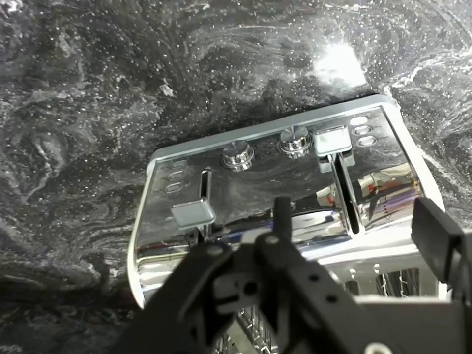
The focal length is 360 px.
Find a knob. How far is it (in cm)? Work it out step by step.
Location: (237, 151)
Endpoints: (222, 155), (253, 155)
Apparent size = 253 − 222 = 31 px
Actual size ≈ 2.9 cm
Depth = focal length × actual size / apparent size = 360 × 2.9 / 31 = 33.7 cm
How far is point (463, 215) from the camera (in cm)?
52.1
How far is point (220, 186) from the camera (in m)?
0.323
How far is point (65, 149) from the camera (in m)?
0.388
